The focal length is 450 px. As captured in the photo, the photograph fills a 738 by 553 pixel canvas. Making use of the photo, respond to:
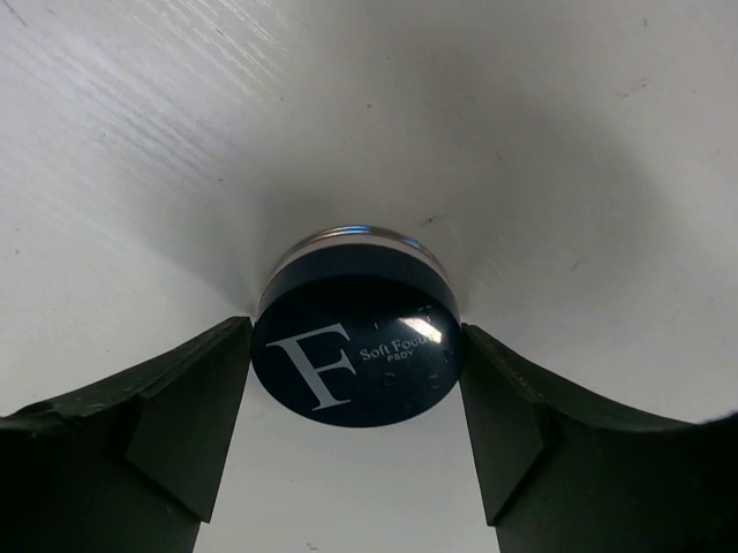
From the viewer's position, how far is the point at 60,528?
6.4 centimetres

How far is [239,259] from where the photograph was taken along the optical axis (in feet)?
0.469

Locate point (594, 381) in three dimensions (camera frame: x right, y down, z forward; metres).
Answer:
(0.087, 0.039, 0.174)

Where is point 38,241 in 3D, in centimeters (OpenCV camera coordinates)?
(-10.3, -1.2, 13.9)

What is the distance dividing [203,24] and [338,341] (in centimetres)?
8.6

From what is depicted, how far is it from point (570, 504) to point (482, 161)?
8.8 centimetres

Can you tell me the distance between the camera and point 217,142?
12.2 cm

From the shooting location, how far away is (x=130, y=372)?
0.315ft

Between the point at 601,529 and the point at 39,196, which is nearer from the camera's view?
the point at 601,529

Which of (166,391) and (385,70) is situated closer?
(166,391)

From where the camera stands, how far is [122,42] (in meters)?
0.108

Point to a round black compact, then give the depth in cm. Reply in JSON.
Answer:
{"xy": [355, 350], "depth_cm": 13.0}

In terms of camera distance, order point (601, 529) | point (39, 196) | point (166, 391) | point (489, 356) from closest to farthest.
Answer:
point (601, 529) < point (166, 391) < point (489, 356) < point (39, 196)

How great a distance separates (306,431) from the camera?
0.628 ft

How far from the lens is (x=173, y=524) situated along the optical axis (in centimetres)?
9.4

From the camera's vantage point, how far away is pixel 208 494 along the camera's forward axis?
11.4 centimetres
